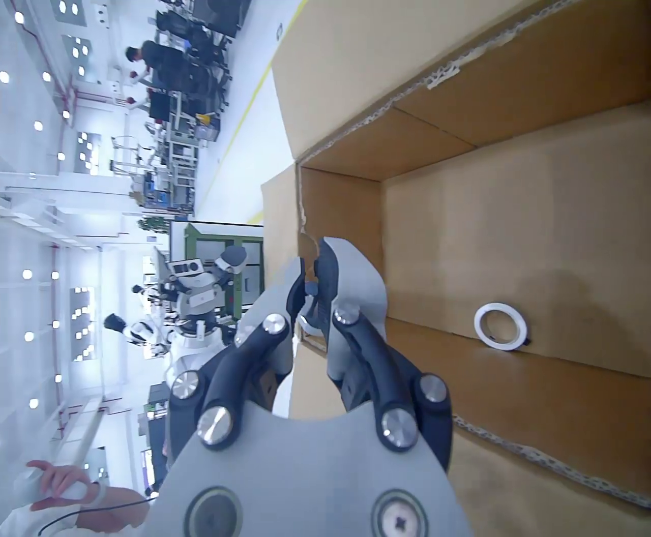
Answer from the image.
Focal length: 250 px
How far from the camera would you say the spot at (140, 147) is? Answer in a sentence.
The spot at (140, 147) is at a depth of 516.6 centimetres.
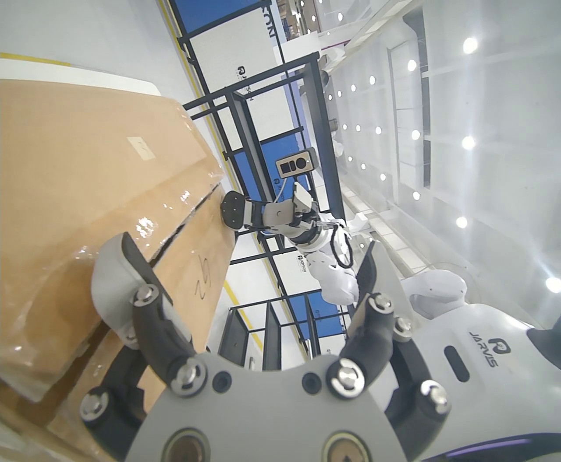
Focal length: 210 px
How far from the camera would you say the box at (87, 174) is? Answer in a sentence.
The box at (87, 174) is at a depth of 10.5 centimetres.
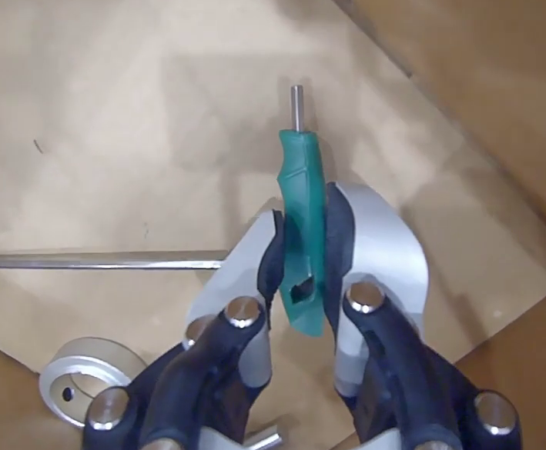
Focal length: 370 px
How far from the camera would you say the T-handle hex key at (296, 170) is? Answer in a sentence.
The T-handle hex key at (296, 170) is at a depth of 11.8 centimetres.
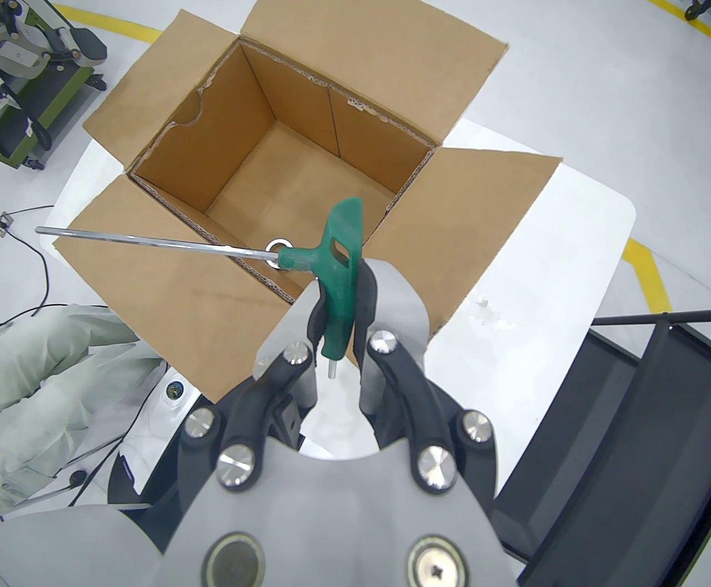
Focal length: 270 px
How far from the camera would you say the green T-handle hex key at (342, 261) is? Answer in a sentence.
The green T-handle hex key at (342, 261) is at a depth of 12.1 centimetres.
